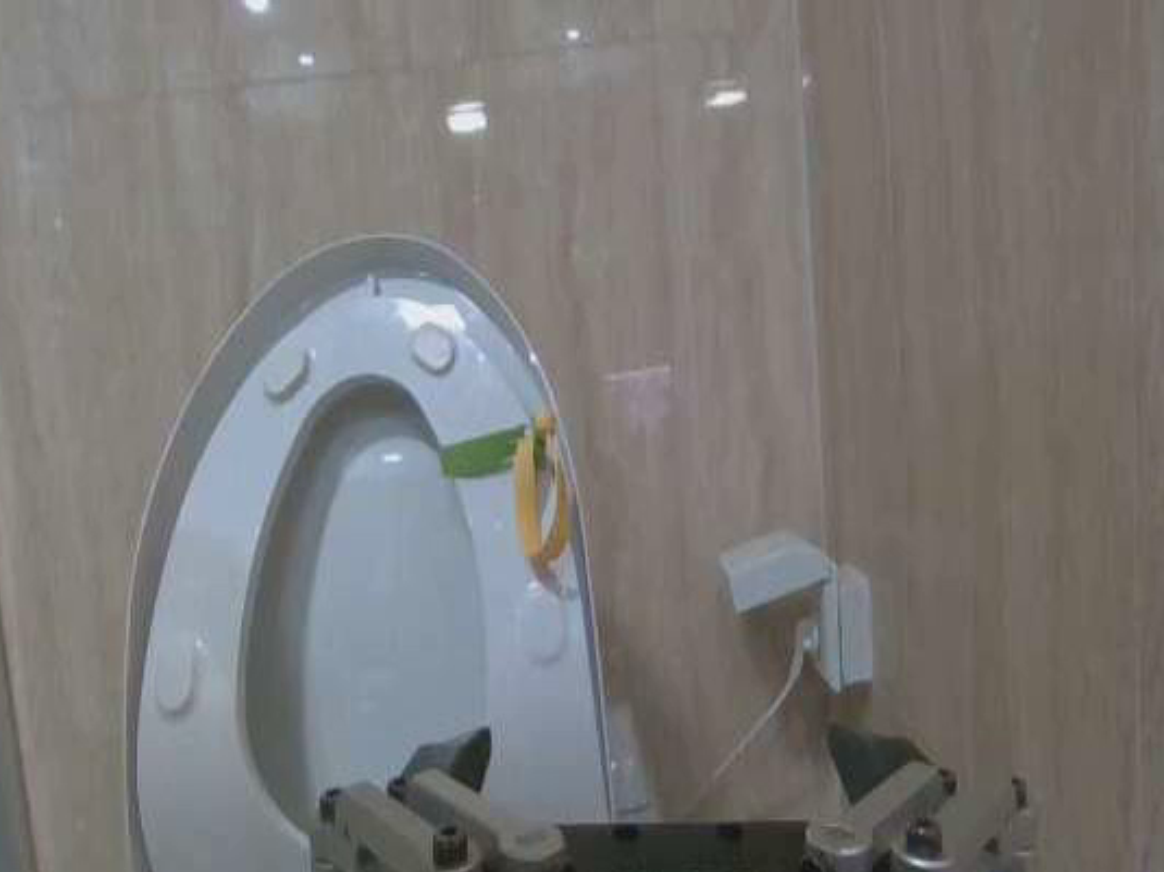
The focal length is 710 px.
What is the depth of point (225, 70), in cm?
87.2
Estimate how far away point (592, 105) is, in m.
0.890
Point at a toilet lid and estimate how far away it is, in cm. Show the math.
Position in the image: (340, 607)
Edge pixels: (130, 620), (586, 567)
Size in the image = √((586 − 130)² + (620 − 567)²) = 459 px
Real size ≈ 37.3 cm
Distance from the camera = focal length × real size / size in the image = 710 × 37.3 / 459 = 57.7 cm
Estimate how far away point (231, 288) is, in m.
0.886
